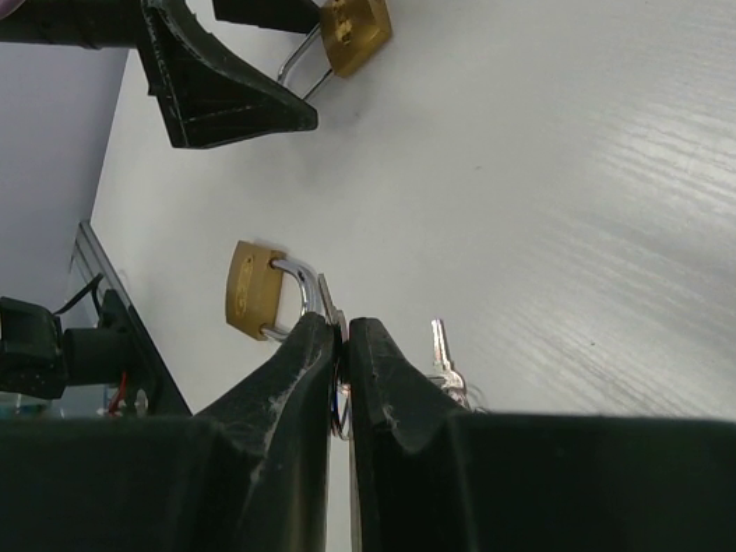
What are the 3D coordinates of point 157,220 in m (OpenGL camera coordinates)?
(-0.227, 0.060, -0.580)

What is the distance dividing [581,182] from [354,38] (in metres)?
0.174

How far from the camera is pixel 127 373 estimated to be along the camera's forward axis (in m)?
0.588

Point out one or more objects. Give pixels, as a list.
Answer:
- key (340, 326)

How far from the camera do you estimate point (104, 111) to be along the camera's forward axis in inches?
29.44

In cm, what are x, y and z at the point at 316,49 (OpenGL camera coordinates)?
(-3.7, 16.1, -38.1)

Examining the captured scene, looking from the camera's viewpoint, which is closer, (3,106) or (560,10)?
(560,10)

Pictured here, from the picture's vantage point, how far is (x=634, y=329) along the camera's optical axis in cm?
21.5

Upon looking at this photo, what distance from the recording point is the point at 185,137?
0.306 meters

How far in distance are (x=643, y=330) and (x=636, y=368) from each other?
0.015 m

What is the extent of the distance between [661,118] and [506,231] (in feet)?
0.260

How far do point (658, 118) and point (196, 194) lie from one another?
16.04 inches

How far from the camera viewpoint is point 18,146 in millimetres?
708

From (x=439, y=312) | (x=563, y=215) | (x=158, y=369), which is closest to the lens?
(x=563, y=215)

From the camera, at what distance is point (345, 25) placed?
0.333 m

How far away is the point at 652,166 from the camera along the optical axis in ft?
0.698

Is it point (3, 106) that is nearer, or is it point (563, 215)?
point (563, 215)

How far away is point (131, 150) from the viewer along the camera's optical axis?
0.658m
